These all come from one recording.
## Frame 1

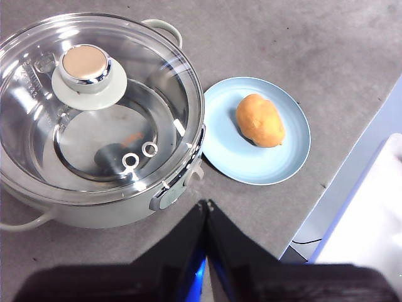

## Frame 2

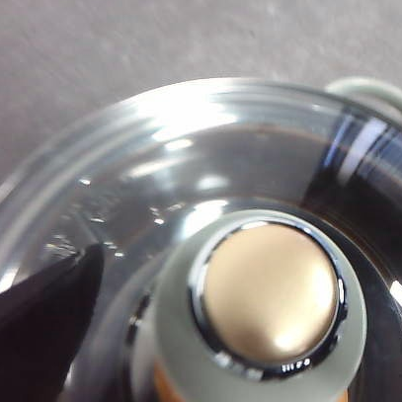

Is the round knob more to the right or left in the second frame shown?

right

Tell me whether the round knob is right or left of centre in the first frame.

left

